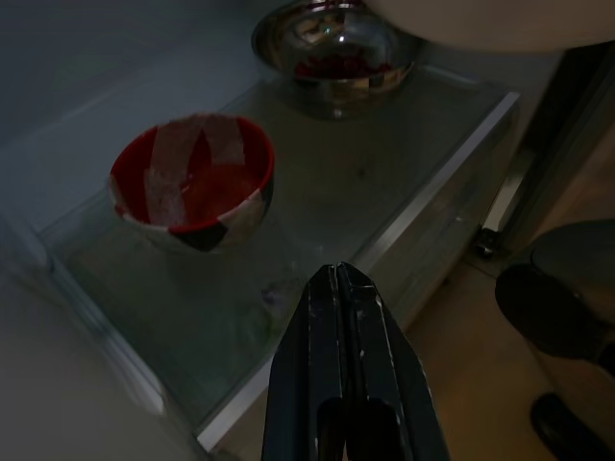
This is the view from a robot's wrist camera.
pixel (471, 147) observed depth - 352 millimeters
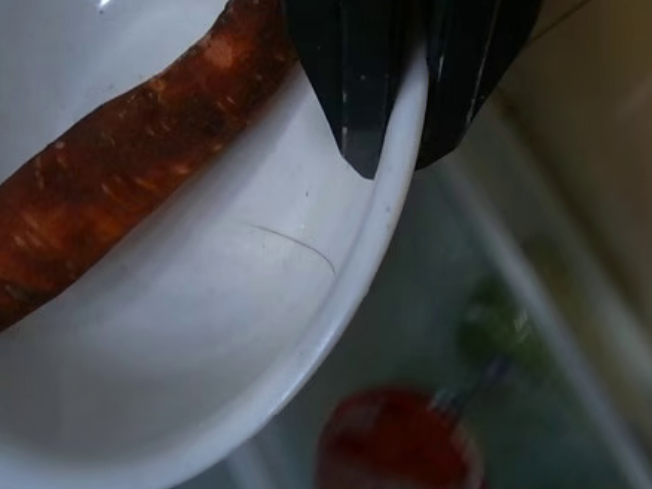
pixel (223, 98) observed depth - 120 millimeters
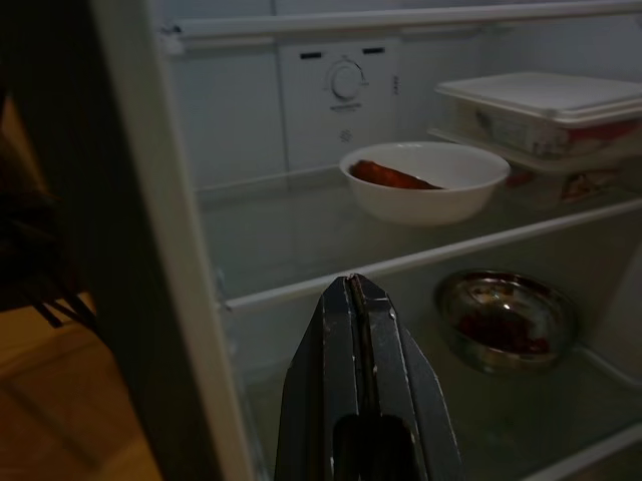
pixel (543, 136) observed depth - 335 millimeters
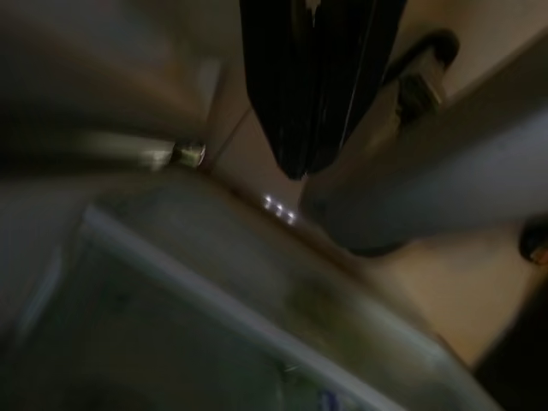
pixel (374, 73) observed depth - 74 millimeters
